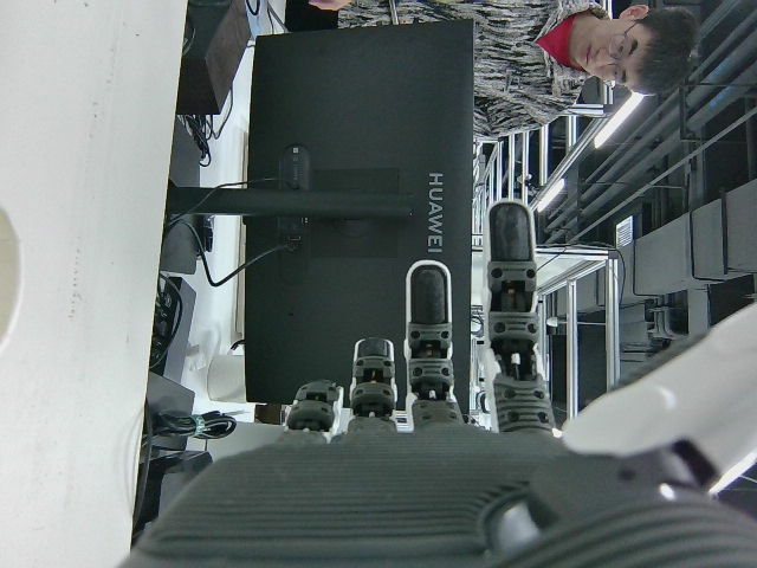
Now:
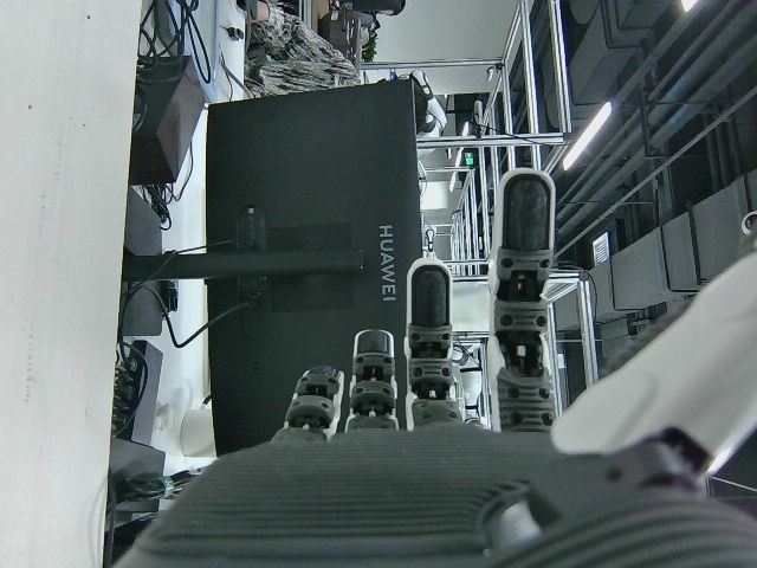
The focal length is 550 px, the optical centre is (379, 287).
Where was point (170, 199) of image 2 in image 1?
[210, 136]
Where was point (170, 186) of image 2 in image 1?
[210, 122]
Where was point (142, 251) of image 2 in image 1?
[183, 183]
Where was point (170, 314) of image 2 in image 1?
[205, 253]
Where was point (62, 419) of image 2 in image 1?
[104, 341]
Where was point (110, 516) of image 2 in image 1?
[146, 446]
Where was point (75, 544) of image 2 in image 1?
[111, 470]
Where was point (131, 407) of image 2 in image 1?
[164, 344]
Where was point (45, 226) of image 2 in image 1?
[96, 137]
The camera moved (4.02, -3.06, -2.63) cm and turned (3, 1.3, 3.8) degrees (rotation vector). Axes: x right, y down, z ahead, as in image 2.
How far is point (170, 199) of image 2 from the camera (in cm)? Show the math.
Same point in image 1: (210, 136)
Lens distortion: small
Without the rotation = (210, 136) rotated by (-3, -1.3, -3.8) degrees = (190, 177)
Shift in y = 177 − 199 = -22 px
Pixels from centre = 177 − 287 = -110 px
Depth = (focal length × move down − pixels from centre × move ahead) ÷ shift = (550 × (-3.06) − (-110) × (-2.63)) ÷ (-22) = (-1683 − 289.3) ÷ (-22) = -1972.3 ÷ (-22) = 89.6 cm
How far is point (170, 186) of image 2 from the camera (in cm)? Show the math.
Same point in image 1: (210, 122)
Lens distortion: small
Without the rotation = (210, 122) rotated by (-3, -1.3, -3.8) degrees = (189, 164)
Shift in y = 164 − 186 = -22 px
Pixels from centre = 164 − 287 = -123 px
Depth = (focal length × move down − pixels from centre × move ahead) ÷ shift = (550 × (-3.06) − (-123) × (-2.63)) ÷ (-22) = (-1683 − 323.49) ÷ (-22) = -2006.49 ÷ (-22) = 91.2 cm
